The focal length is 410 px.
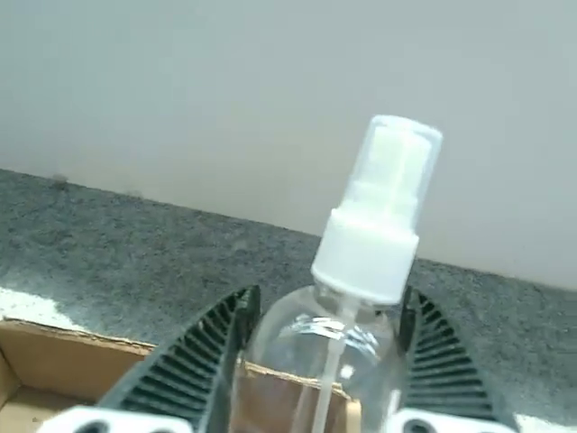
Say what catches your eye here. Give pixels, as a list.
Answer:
- clear bottle (301, 346)

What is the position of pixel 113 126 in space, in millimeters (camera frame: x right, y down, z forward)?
(-132, -64, 290)

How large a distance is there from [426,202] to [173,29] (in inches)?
7.70

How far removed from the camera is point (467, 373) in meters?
0.087

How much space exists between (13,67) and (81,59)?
0.056 meters

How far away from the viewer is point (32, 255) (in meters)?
0.251

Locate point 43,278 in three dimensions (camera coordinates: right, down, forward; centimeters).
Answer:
(-14.8, 3.6, 23.7)

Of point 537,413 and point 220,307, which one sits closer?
point 220,307

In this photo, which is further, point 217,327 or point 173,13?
point 173,13

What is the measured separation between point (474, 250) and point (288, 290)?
13.7cm

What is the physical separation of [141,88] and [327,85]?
0.125 meters

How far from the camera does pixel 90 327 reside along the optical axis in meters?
0.213

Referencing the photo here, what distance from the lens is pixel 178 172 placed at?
0.300 meters

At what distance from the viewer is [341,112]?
25.5 centimetres

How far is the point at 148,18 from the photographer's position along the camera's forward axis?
0.812ft

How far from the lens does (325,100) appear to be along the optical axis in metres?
0.253

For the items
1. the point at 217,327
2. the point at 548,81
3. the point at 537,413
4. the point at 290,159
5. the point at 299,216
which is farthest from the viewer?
the point at 299,216

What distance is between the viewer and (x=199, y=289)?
245mm
